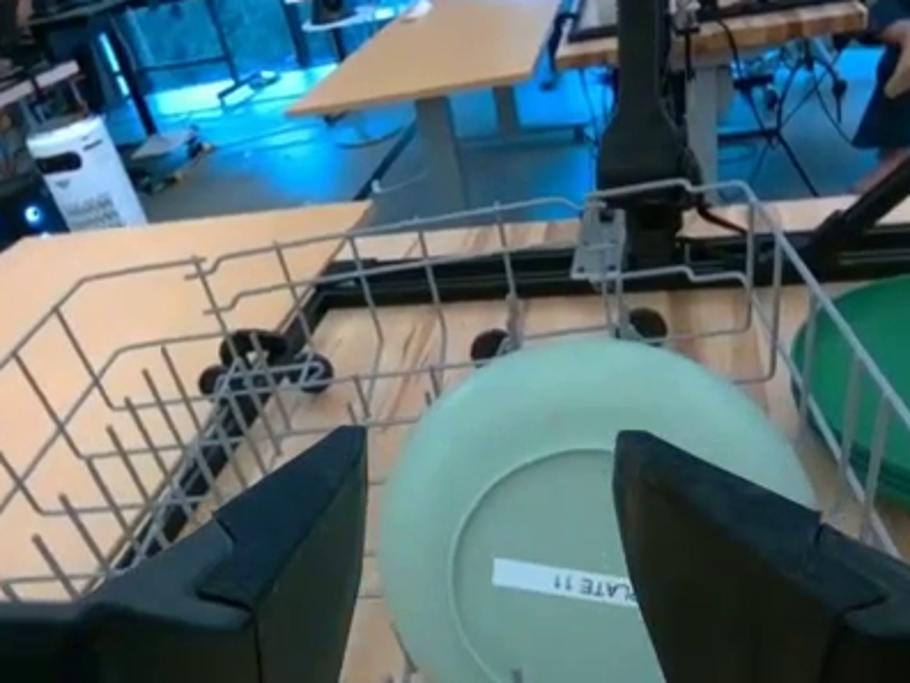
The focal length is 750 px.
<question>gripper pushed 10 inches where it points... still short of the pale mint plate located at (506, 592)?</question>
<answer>Nope.</answer>
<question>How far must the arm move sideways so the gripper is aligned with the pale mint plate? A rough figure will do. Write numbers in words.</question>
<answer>Right: one inch.</answer>
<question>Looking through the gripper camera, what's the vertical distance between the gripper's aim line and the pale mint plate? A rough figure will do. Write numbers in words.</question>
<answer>Down: six inches.</answer>
